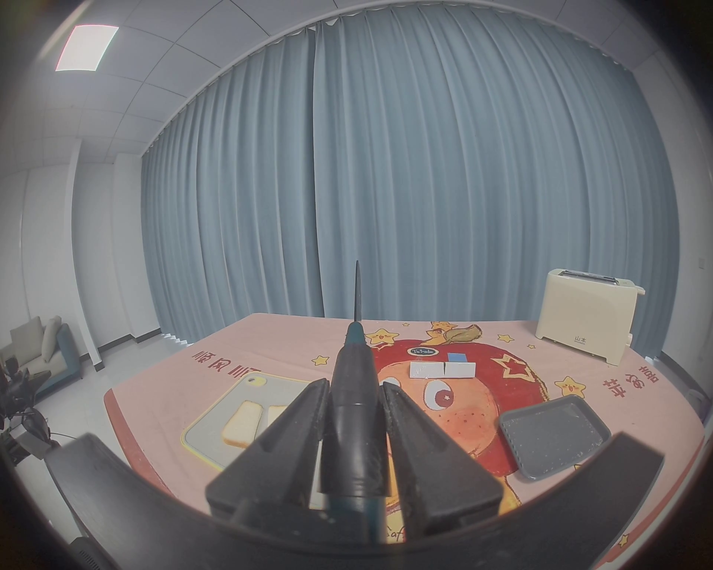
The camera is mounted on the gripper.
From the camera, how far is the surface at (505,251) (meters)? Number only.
0.822
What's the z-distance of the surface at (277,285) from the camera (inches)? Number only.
49.7
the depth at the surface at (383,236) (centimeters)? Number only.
102.5
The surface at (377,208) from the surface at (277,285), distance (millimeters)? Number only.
811
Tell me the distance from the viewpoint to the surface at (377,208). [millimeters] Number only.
1012
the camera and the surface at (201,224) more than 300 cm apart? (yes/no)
no
